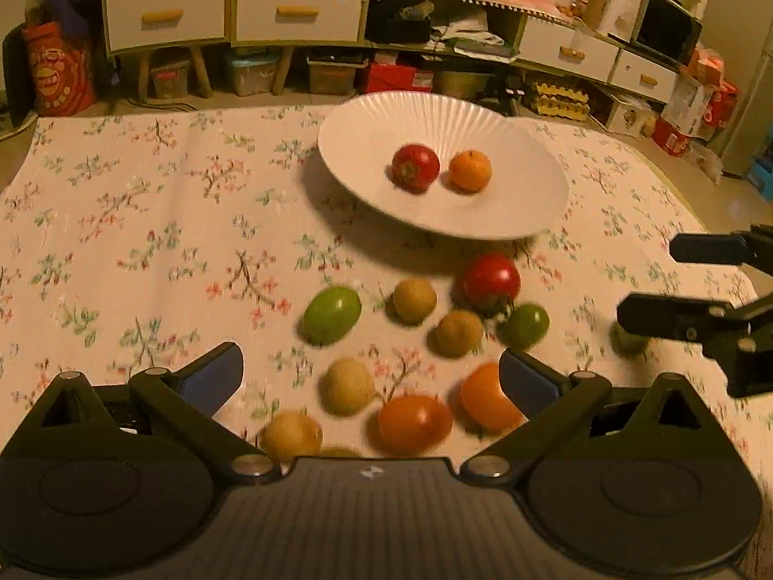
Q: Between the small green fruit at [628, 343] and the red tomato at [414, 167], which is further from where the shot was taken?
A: the red tomato
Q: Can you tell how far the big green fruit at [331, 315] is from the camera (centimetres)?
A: 21.6 centimetres
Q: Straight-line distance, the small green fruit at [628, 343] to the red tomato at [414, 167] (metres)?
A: 0.209 metres
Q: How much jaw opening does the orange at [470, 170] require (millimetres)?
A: 38 millimetres
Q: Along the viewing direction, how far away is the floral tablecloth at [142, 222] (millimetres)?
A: 264 millimetres
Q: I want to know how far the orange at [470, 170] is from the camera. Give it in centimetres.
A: 32.3 centimetres
